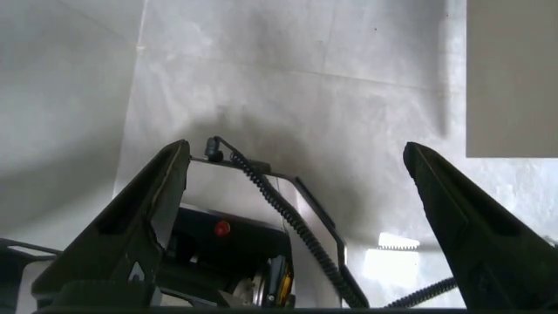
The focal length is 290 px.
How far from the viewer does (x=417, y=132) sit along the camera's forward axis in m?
0.698

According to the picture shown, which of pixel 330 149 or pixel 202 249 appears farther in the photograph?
pixel 330 149

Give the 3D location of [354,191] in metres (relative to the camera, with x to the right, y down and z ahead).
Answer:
(0.198, 0.093, 0.731)

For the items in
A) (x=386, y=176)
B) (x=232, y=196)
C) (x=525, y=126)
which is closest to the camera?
(x=525, y=126)

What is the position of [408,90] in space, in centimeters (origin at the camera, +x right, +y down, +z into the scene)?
(32.5, -16.1, 70.3)

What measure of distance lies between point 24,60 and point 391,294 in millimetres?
983

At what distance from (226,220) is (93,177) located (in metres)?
0.496

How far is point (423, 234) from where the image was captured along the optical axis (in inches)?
27.43

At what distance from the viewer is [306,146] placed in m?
0.755

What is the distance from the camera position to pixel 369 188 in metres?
0.723

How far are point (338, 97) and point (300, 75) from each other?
0.118 metres

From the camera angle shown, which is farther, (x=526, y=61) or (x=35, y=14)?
(x=35, y=14)

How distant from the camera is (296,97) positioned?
761mm

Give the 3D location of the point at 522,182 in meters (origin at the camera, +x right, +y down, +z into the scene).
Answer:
(0.564, 0.064, 0.646)

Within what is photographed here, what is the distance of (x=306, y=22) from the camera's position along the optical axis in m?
0.752

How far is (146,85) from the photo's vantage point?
2.805 feet

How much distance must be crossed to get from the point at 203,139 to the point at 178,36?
1.032 ft

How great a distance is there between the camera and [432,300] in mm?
684

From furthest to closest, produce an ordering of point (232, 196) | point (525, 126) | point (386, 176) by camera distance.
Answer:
point (386, 176) → point (232, 196) → point (525, 126)

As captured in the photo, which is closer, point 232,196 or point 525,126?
point 525,126

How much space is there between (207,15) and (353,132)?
0.527 meters

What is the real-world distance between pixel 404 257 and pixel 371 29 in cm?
58.2

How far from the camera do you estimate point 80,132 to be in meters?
0.729
